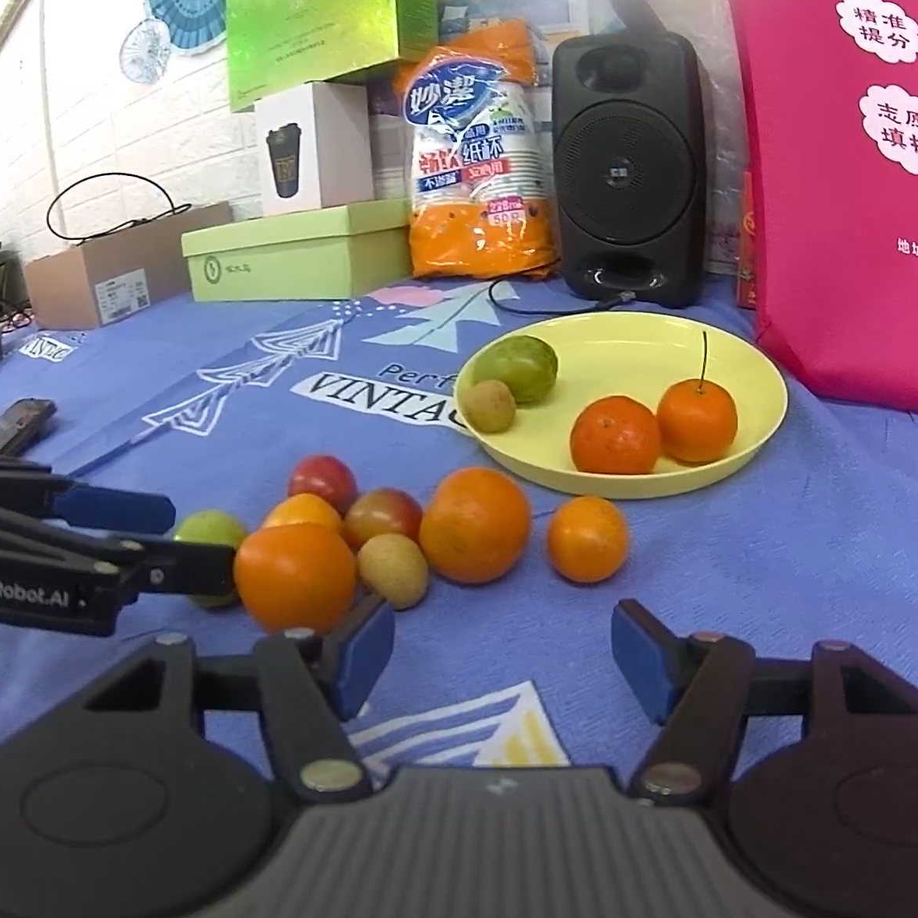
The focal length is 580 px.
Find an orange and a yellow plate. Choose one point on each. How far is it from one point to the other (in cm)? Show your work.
Orange: pixel (478, 518), depth ≈ 20.3 cm
Yellow plate: pixel (608, 353), depth ≈ 37.4 cm
Offset across the image ≈ 12.3 cm
Depth offset = 37.4 - 20.3 = 17.1 cm
Straight-line distance = √(offset across the image² + depth offset²) = √(12.3² + 17.1²) = 21.1 cm
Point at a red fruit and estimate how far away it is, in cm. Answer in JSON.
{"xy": [322, 476], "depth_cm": 25.1}
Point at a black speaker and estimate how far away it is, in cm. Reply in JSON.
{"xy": [630, 110], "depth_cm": 38.1}
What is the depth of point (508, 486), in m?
0.215
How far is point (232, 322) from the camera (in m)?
0.533
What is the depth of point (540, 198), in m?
0.516
